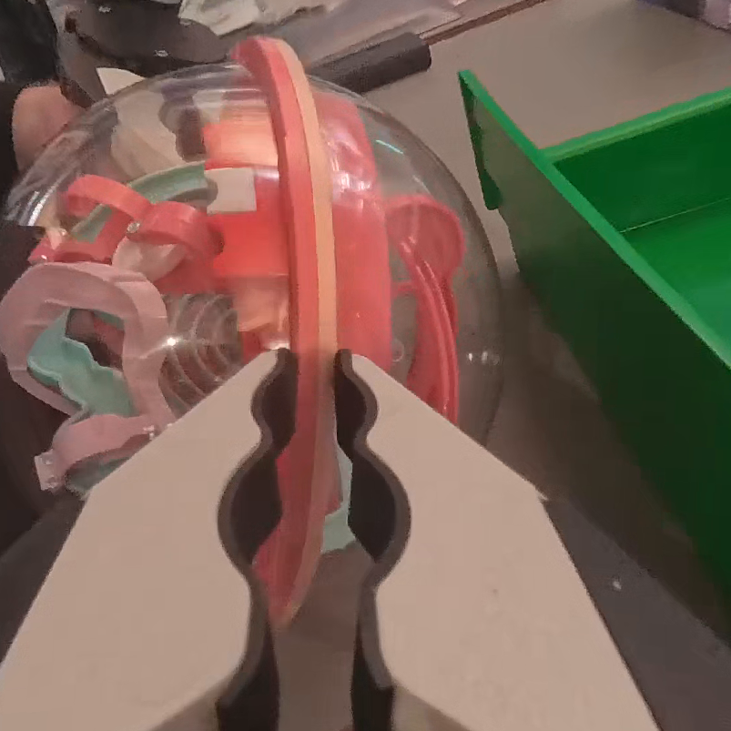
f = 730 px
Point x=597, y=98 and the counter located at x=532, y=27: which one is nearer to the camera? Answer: Point x=597, y=98, I think.
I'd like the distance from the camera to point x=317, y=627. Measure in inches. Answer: I'd say 9.5 in.
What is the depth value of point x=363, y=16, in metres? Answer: Close to 0.803 m.
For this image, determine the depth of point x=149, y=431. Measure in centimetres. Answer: Its depth is about 16.0 cm.
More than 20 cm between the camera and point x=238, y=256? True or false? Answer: false
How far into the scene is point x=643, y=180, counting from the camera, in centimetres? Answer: I'd say 37.2 cm.
